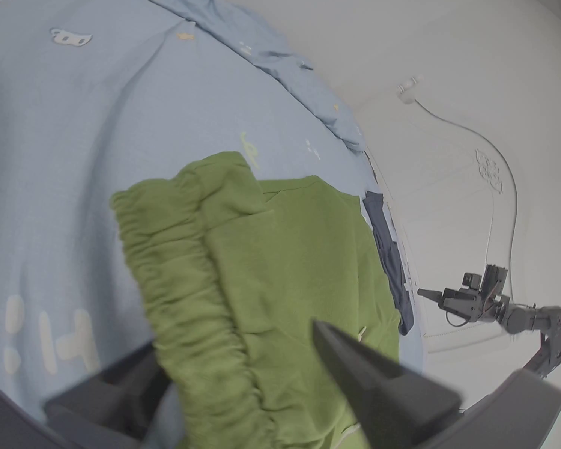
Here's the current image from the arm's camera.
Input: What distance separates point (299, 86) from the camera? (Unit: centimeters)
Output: 47.2 cm
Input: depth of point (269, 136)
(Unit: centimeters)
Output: 25.7 cm
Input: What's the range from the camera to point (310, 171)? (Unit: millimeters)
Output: 320 mm
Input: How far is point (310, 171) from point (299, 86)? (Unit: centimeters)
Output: 32.6 cm
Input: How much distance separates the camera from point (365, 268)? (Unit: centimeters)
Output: 30.5 cm
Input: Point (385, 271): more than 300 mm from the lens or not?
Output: Yes
